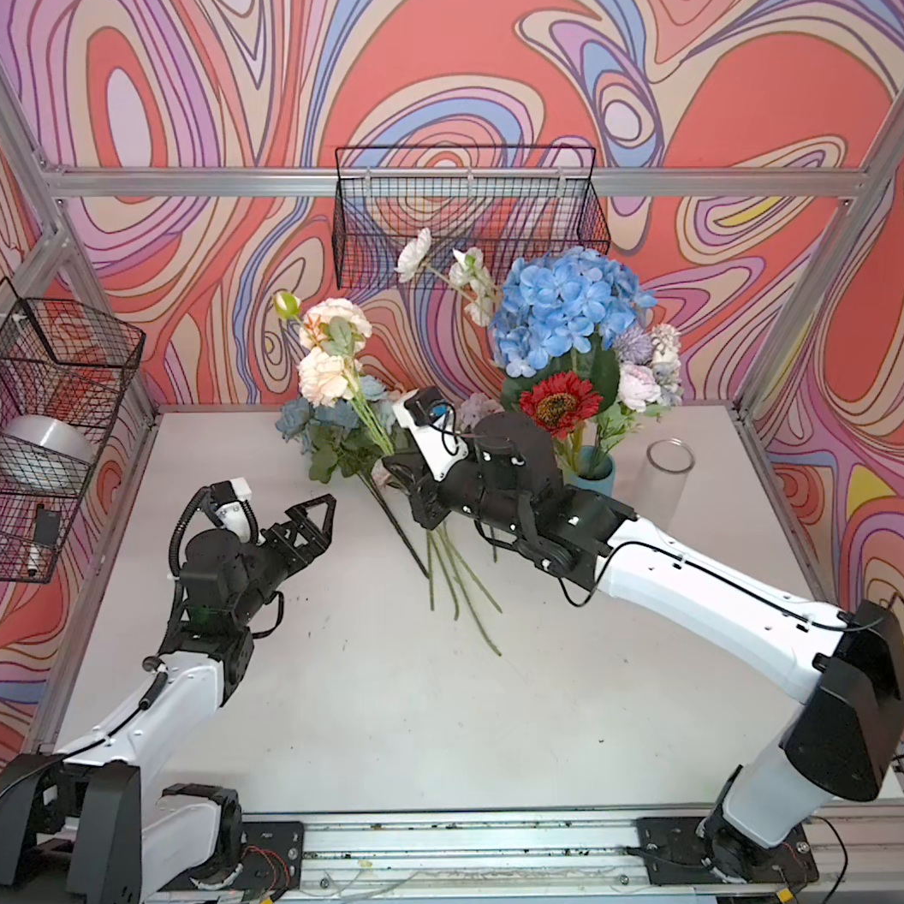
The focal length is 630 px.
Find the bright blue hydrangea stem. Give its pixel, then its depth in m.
(558, 300), 0.673 m
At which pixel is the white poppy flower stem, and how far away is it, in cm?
(466, 275), 80.7 cm
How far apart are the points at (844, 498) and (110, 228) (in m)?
1.243
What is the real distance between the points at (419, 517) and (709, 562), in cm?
28.8
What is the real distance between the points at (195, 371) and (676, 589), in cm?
98.9
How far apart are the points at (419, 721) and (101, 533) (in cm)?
64.9
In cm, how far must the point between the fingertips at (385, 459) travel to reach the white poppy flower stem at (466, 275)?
26.6
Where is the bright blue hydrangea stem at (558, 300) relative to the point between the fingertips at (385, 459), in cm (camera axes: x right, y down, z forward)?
18.9, -16.9, -7.0
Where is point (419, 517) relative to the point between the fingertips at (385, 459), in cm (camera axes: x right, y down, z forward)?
4.0, 6.4, -6.8
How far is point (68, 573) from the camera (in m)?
1.000
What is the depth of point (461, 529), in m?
1.056
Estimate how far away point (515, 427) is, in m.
0.573
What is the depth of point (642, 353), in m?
0.829
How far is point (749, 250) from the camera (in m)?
1.046
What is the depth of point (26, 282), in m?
0.867
